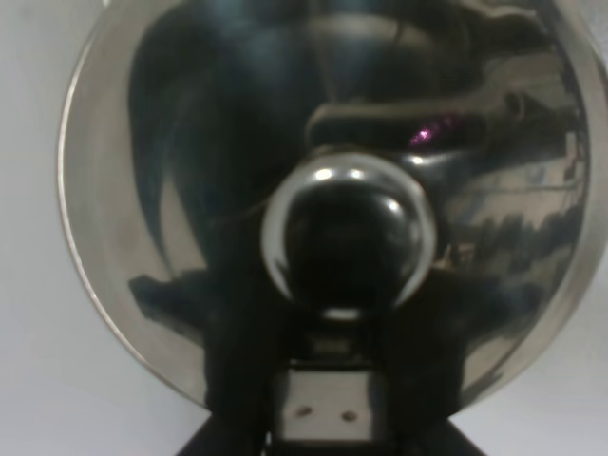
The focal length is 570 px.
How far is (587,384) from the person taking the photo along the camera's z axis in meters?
0.187

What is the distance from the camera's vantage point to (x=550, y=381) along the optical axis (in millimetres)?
193

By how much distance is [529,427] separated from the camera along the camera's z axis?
0.203 metres

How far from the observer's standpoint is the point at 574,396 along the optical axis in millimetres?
191

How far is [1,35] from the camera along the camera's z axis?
9.80 inches
